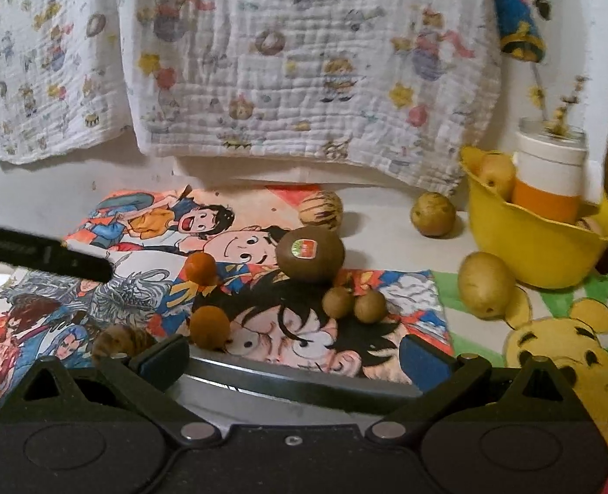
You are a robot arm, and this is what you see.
Pixel x=405, y=295 closer than 20 cm to the lens?
a. Yes
b. No
b
Distance of pixel x=500, y=87 from the lens?
a. 47.9 cm
b. 32.0 cm
b
For this image, determine the depth of pixel x=180, y=235.
a. 15.0 cm
b. 39.8 cm
c. 24.4 cm
b
What's farther from the viewpoint: pixel x=259, y=207 or pixel x=133, y=35?
a. pixel x=133, y=35
b. pixel x=259, y=207
b
How far into the scene is pixel x=393, y=332, counting from the camera?
a. 26.0 cm
b. 51.6 cm
c. 102.5 cm
a
